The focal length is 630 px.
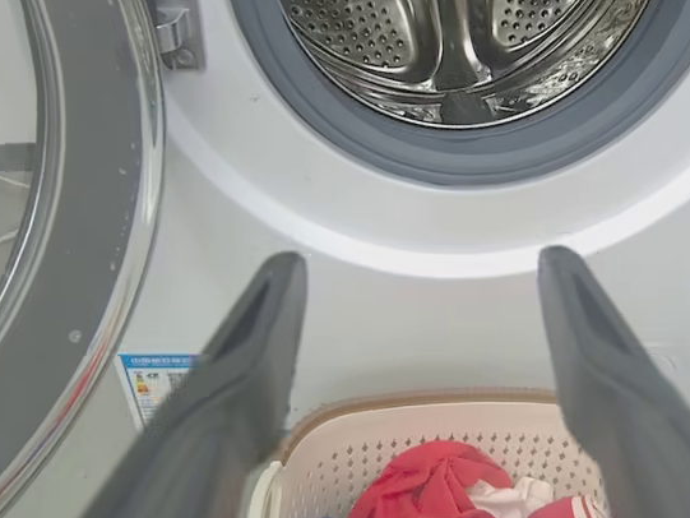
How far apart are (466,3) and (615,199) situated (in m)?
0.405

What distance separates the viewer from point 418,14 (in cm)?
78.0

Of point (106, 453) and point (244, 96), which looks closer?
point (244, 96)

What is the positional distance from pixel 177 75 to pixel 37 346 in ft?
0.674

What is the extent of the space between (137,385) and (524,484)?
0.367 m

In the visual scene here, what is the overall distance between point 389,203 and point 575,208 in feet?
0.508

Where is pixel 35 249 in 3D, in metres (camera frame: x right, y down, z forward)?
(-0.150, -0.005, 0.333)

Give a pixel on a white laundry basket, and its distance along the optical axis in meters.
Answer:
[417, 429], 0.551 meters

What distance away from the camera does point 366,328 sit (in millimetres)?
566

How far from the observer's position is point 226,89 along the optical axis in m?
0.454

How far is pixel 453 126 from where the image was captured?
49.6 cm

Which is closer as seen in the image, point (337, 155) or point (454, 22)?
point (337, 155)

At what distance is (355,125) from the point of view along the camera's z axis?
0.470 m

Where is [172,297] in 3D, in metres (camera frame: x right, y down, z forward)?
(-0.140, 0.031, 0.549)

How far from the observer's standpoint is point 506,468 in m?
0.575

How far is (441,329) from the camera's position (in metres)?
0.565

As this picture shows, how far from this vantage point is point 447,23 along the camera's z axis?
2.592 feet

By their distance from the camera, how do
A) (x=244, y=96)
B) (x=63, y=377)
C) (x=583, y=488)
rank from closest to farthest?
(x=63, y=377), (x=244, y=96), (x=583, y=488)
